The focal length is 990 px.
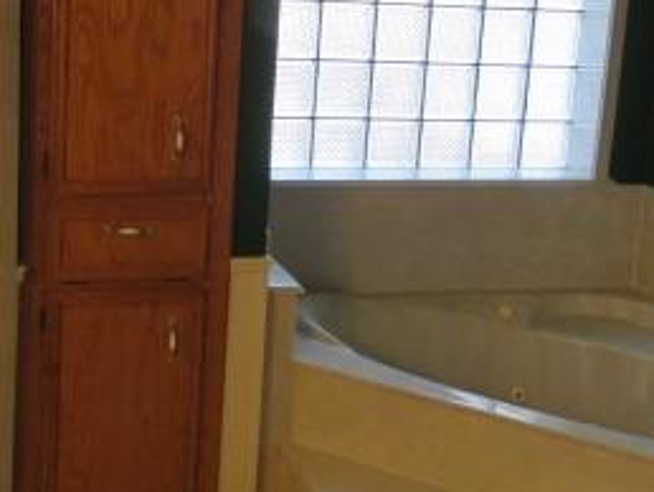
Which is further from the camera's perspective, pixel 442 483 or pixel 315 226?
pixel 315 226

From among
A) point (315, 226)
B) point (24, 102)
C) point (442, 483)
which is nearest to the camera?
point (24, 102)

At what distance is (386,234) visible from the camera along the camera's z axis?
11.4 ft

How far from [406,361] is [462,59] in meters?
1.06

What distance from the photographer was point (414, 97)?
3518 millimetres

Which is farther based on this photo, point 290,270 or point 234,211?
point 290,270

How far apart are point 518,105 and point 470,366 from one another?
0.96m

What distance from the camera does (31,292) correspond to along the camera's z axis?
2425 millimetres

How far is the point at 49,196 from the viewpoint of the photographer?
93.4 inches

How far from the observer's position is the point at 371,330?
339cm

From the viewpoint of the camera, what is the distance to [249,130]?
254 cm

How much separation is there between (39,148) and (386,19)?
150cm

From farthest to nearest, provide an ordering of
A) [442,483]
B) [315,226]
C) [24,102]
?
[315,226], [442,483], [24,102]

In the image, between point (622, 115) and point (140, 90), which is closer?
point (140, 90)

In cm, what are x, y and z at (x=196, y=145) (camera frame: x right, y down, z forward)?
(-33, -25, 246)

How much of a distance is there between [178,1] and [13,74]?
436 mm

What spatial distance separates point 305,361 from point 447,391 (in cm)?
38

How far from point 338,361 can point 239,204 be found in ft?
1.75

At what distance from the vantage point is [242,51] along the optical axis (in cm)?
245

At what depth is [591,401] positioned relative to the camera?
10.9 ft

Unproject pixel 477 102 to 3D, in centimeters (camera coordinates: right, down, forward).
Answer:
(53, -52, 361)

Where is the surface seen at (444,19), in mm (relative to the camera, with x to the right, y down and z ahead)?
(405, -791, 3465)

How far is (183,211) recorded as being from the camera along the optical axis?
2.50m
